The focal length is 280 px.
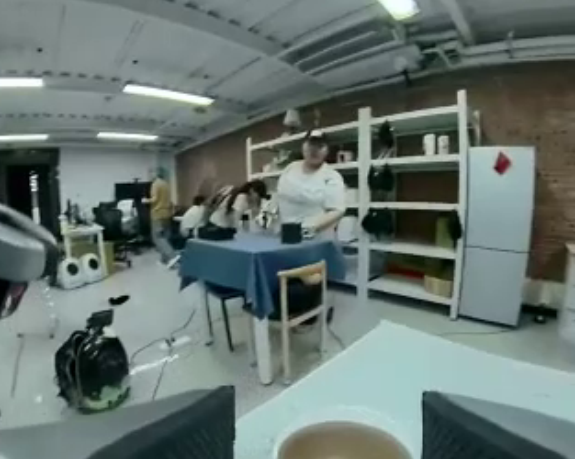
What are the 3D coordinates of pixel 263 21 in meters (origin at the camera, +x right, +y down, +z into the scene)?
(-0.287, -2.086, 2.481)

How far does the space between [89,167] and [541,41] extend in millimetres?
7796

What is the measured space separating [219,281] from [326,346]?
35.76 inches

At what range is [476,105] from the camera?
2.326 meters

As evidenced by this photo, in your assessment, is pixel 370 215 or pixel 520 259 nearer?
pixel 520 259

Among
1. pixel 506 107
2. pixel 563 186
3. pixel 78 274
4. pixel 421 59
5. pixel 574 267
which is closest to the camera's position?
pixel 574 267

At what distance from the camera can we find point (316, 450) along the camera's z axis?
22.0 cm

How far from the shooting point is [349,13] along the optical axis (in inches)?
89.45

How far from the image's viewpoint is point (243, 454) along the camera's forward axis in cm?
25.0

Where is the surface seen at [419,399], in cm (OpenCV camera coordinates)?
(17.8, 23.3, 31.0)

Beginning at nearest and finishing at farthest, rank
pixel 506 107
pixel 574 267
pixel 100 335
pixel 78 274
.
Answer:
pixel 100 335 < pixel 574 267 < pixel 506 107 < pixel 78 274

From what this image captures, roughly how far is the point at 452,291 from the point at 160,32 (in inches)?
151.22

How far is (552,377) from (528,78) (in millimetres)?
3006

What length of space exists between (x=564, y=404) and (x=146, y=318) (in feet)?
9.215

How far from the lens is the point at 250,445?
0.263 metres

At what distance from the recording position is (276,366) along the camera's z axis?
1.620 m

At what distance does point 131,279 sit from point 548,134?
16.937 feet

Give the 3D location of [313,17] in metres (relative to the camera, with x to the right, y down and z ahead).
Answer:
(0.193, -2.080, 2.386)

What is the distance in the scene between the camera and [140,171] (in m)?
6.525

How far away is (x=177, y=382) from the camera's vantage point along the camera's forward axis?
1458 millimetres

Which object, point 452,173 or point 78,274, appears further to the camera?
point 78,274

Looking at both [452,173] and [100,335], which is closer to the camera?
[100,335]

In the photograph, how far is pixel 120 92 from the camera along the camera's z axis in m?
3.599
